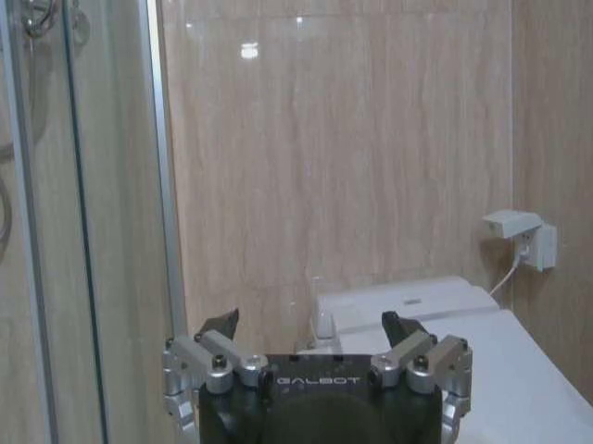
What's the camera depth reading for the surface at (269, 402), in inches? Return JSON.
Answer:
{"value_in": 5.3}
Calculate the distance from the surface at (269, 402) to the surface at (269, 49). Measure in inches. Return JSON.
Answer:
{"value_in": 34.0}
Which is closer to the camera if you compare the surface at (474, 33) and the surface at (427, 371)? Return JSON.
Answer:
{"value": "surface at (427, 371)"}
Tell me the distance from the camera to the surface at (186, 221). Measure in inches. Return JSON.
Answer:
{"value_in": 34.2}
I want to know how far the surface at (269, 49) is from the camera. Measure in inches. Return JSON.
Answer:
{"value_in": 34.3}
